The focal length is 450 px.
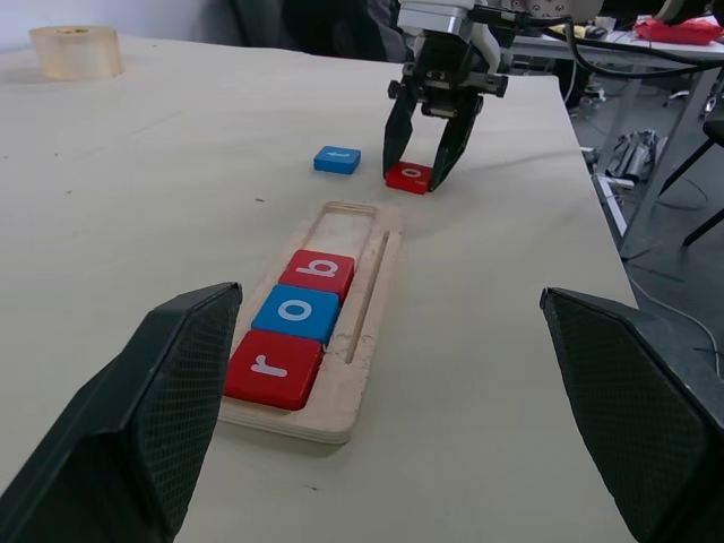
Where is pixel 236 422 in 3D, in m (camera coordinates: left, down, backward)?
(0.041, 0.048, -0.144)

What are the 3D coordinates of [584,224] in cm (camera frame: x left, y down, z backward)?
(-13.9, -3.1, -28.0)

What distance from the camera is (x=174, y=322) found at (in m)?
0.07

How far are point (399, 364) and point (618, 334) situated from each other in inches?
4.27

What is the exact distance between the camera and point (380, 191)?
0.30m

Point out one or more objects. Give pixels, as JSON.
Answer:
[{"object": "table edge stand chair legs", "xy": [682, 171]}]

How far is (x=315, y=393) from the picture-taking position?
15.0cm

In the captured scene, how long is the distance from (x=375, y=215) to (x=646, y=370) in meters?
0.20

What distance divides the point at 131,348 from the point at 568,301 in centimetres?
7.9

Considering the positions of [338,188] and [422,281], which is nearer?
[422,281]

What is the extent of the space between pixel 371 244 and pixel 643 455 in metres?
0.18

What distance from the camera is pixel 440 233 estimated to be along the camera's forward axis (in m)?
0.26

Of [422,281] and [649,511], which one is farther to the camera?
[422,281]

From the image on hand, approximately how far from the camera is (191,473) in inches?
2.87

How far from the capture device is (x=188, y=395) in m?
0.07

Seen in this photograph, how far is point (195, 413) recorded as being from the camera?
0.242 feet

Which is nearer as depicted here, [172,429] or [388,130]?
[172,429]

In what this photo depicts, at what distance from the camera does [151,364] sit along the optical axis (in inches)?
2.46
